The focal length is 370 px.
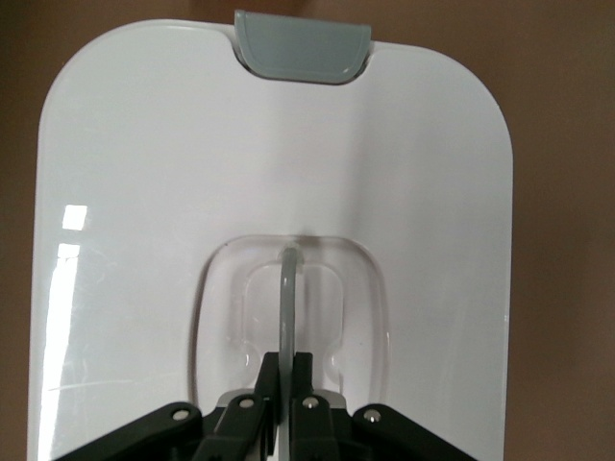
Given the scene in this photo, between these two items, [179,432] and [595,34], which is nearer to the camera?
[179,432]

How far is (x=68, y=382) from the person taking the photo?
0.537 ft

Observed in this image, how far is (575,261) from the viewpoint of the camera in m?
0.446

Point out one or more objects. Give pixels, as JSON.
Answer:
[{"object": "clear recessed handle", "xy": [288, 288]}]

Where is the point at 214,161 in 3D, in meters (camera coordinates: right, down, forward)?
(-0.046, -0.035, 0.179)

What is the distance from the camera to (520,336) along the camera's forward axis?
0.444 metres

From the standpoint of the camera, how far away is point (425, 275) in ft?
0.628

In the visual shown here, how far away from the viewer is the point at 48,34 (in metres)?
0.390

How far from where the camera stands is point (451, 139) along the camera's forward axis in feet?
0.618

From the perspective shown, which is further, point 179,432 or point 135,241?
point 135,241

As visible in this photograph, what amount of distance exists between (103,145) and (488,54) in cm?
44.5

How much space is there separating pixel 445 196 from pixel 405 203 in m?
0.021

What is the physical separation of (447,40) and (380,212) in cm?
35.5

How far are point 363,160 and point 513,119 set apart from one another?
351mm

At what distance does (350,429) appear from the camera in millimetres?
109

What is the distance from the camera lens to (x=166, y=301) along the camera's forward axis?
17.8cm

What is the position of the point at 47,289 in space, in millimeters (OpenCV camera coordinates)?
(-115, 24, 162)

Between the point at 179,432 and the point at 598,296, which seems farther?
the point at 598,296
